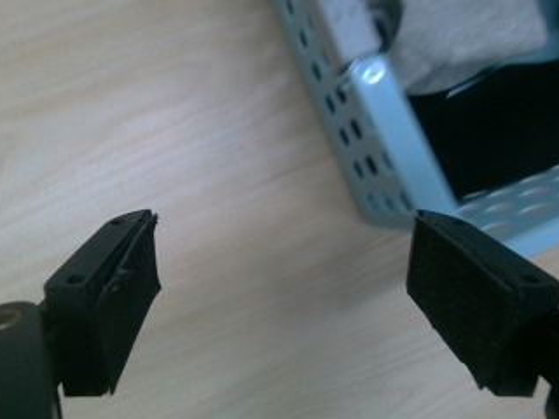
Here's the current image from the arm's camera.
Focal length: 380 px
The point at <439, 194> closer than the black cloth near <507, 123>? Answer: Yes.
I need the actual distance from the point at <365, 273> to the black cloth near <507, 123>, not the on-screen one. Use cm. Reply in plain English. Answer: A straight line from the point at <365, 273> to the black cloth near <507, 123> would be 9.6 centimetres long.
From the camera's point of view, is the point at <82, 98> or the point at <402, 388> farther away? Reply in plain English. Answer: Of the point at <402, 388> and the point at <82, 98>, the more distant from the viewpoint is the point at <402, 388>.
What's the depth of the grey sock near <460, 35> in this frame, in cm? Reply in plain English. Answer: From the lens, the grey sock near <460, 35> is about 16.6 centimetres away.
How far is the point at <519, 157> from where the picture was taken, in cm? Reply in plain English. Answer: Along the camera's viewing axis, the point at <519, 157> is 17.1 centimetres out.
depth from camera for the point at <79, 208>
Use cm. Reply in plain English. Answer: Looking through the camera, the point at <79, 208> is about 16.4 centimetres away.
